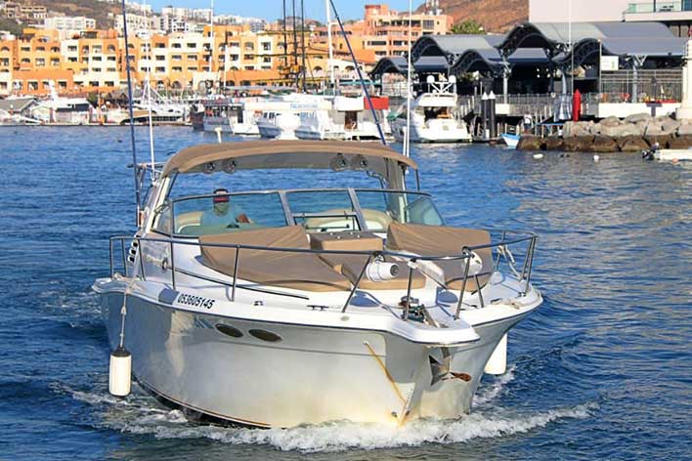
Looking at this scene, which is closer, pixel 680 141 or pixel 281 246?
pixel 281 246

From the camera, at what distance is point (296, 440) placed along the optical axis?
10.3 meters

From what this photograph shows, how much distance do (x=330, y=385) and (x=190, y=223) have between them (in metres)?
2.76

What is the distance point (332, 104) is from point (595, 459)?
59238 mm

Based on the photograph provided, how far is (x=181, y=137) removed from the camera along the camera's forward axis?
79375 millimetres

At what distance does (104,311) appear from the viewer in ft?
43.8

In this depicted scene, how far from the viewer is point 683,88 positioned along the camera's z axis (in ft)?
182

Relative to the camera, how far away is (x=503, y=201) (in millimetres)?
32500

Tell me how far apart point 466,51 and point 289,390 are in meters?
62.9

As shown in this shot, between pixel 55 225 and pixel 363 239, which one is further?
pixel 55 225

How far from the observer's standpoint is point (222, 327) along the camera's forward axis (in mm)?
10008

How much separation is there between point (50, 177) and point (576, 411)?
31.5 m

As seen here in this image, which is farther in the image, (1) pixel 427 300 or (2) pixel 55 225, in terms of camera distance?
(2) pixel 55 225

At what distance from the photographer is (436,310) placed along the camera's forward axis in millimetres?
9914

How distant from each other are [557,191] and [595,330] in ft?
64.4

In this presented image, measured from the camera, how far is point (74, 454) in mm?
10742

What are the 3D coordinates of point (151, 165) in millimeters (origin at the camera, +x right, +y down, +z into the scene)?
(-2335, -778, 14617)

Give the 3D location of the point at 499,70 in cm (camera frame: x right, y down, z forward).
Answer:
(868, -901, 6881)

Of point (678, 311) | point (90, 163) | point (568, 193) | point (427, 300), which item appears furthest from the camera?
point (90, 163)

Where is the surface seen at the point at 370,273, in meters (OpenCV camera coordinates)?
(0.21, 0.36, 10.20)

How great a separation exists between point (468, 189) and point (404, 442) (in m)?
26.2

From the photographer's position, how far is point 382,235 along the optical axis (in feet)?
38.6

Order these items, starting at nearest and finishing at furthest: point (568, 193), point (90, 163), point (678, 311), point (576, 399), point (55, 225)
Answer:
point (576, 399) < point (678, 311) < point (55, 225) < point (568, 193) < point (90, 163)
